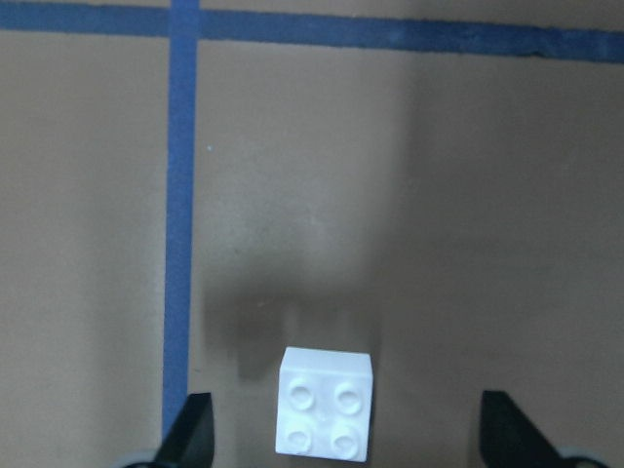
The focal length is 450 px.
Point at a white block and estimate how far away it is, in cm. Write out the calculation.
Pixel: (326, 385)
Edge pixels: (278, 400), (370, 408)
Span in the image = √((370 − 278)² + (408 − 400)²) = 92 px
Physical span ≈ 3.2 cm
Distance from the camera = focal length × physical span / span in the image = 450 × 3.2 / 92 = 15.7 cm
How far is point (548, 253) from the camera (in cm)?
16.3
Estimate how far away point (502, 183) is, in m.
0.160
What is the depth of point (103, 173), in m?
0.169
